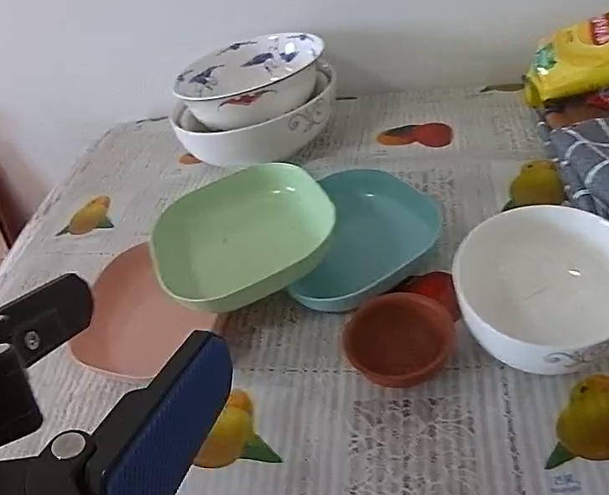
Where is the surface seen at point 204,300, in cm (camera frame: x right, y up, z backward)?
(-6.9, -3.6, -34.7)

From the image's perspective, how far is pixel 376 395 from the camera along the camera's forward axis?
329 millimetres

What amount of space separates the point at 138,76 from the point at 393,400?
601 mm

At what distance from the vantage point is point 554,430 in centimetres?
27.1

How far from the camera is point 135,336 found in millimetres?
414

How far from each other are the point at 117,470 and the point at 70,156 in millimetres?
859

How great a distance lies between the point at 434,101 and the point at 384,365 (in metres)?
0.39

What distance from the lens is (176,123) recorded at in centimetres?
55.6

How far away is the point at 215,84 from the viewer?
618 millimetres

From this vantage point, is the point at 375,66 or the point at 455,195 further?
the point at 375,66

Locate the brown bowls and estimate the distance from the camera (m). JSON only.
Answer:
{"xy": [397, 336], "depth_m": 0.341}

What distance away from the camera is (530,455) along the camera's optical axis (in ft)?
0.87

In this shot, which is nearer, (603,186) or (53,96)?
(603,186)

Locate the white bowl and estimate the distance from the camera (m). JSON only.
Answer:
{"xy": [548, 281], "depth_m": 0.329}

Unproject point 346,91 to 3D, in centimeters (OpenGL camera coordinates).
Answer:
(5.1, 20.8, -67.2)

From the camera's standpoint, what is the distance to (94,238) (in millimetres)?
543

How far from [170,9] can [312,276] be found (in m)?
0.46

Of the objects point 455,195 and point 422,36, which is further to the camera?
point 422,36

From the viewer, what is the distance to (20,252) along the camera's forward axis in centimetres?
56.3
